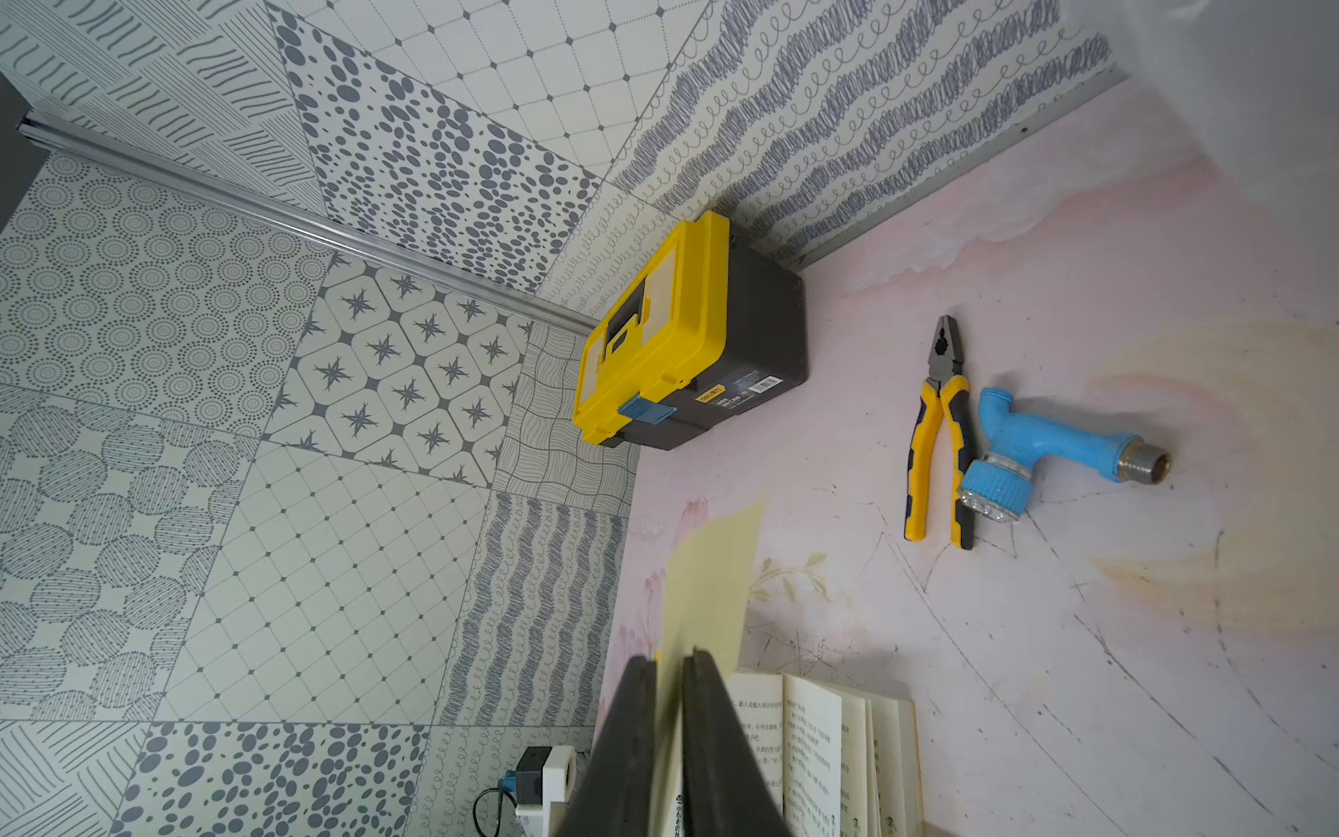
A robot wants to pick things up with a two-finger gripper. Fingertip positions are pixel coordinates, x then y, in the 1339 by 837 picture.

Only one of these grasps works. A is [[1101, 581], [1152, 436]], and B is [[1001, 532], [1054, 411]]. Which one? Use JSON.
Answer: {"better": "B", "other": "off_balance"}

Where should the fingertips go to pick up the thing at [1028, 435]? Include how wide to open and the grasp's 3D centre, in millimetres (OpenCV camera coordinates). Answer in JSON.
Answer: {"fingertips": [[1000, 538], [1073, 411]], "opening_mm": 90, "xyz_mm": [248, 42, 311]}

